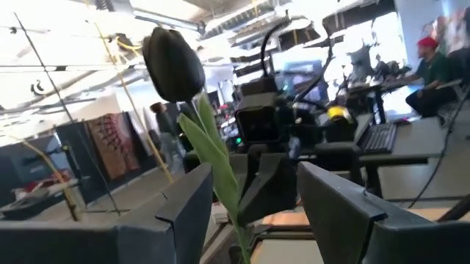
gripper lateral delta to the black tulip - left 4.8 cm
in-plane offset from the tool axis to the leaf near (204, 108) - left 3.2 cm, up 1.8 cm
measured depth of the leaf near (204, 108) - 15.7 cm
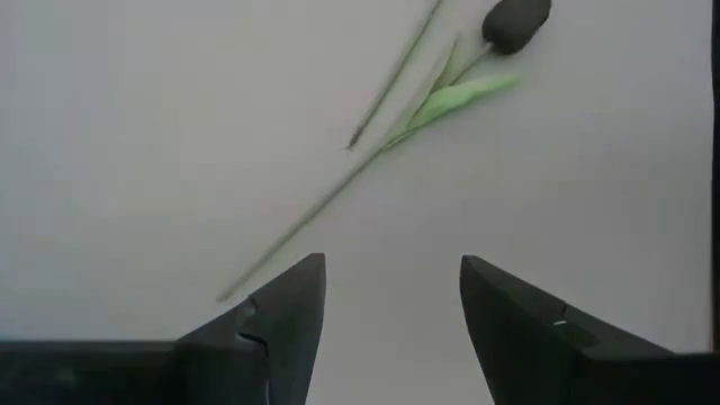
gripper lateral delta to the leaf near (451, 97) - right 5.7 cm
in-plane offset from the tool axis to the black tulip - right 9.7 cm, up 9.0 cm
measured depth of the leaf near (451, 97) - 27.4 cm
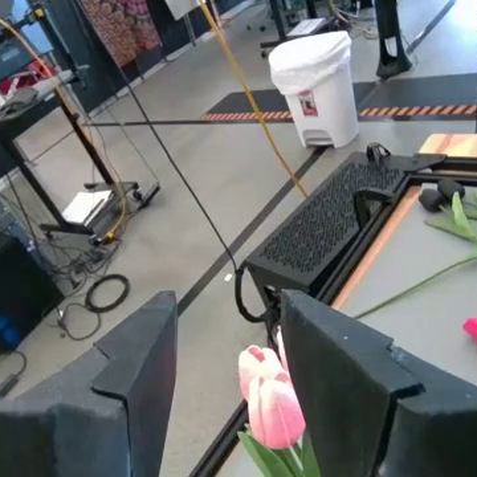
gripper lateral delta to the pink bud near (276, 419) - right 3.7 cm
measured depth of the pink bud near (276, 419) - 24.3 cm
